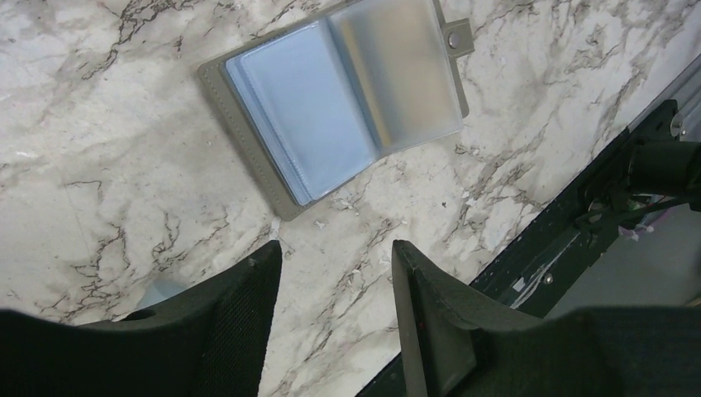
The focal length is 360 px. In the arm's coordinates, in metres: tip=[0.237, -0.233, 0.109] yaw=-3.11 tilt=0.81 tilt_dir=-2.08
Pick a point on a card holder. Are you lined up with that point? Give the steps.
Card holder: pixel (336, 91)
Going straight down, the gripper lands at: (272, 206)
Error right in the picture ≈ 0.041 m
Error up in the picture ≈ 0.071 m
Picture right, in the arm's axes = (cos(yaw), sin(yaw)) = (cos(-3.11), sin(-3.11)) = (-1.000, -0.032)
Picture up, in the arm's axes = (-sin(yaw), cos(yaw)) = (0.032, -1.000)
Move = error right · picture right + error up · picture up = 0.041 · (-1.000, -0.032) + 0.071 · (0.032, -1.000) = (-0.039, -0.072) m
Goal = tip + move = (0.237, -0.233) + (-0.039, -0.072) = (0.198, -0.305) m
Distance to move = √((-0.039)² + (-0.072)²) = 0.082 m
Lined up (within 0.02 m)? 0.082 ≥ 0.02, so no
